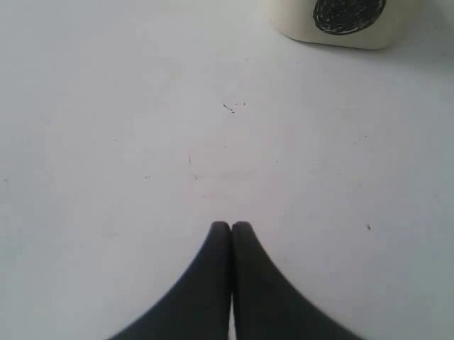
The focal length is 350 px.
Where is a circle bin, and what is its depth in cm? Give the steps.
Pixel: (347, 21)
Edges: (274, 24), (411, 24)
Size in pixels = 411 - 274 = 137 px
True size ≈ 14.7 cm
Depth = focal length * true size / size in pixels = 350 * 14.7 / 137 = 37.6 cm
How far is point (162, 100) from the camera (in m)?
0.31
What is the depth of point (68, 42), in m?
0.35
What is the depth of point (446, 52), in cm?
42.0
